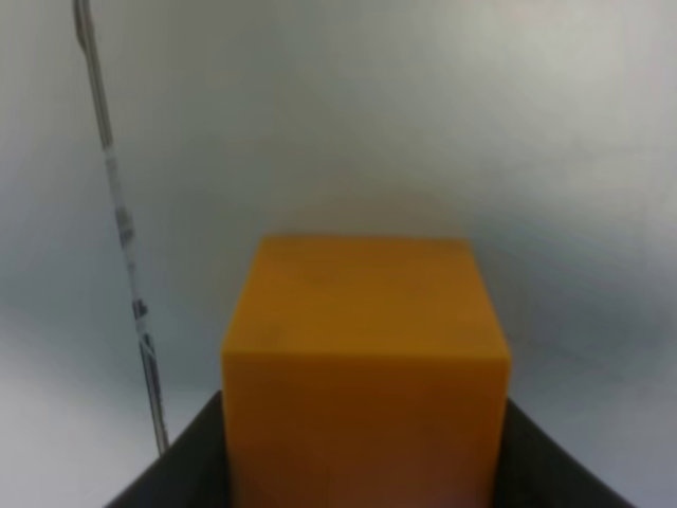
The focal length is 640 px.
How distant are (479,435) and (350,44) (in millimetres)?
70

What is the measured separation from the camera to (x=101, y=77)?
12.5cm

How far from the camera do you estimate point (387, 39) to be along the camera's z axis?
0.116 meters

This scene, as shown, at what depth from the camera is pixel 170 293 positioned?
14.4 cm

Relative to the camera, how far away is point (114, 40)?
0.393 feet

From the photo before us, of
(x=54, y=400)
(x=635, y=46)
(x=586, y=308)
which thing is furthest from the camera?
(x=54, y=400)

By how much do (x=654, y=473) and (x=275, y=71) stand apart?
0.126m

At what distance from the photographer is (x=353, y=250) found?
0.413ft

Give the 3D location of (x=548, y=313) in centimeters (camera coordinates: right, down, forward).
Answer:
(4.4, 1.3, 13.6)

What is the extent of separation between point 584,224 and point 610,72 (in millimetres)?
29

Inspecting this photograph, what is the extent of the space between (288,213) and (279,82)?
27 millimetres

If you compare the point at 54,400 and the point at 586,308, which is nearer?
the point at 586,308

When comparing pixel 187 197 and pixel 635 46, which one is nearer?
pixel 635 46

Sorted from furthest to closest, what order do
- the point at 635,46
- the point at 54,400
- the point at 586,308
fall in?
the point at 54,400 > the point at 586,308 > the point at 635,46

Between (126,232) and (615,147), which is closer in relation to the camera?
(615,147)

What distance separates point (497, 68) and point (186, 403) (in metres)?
0.104

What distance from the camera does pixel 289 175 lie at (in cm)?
13.0

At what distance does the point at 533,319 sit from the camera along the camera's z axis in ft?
0.449

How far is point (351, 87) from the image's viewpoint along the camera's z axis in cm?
12.0

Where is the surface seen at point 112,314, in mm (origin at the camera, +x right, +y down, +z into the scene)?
(-51, 15, 148)

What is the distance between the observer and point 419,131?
0.403 ft

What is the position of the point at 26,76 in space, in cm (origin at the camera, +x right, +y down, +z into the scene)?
(-5.9, -3.3, 12.4)

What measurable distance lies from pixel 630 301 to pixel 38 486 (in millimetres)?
157
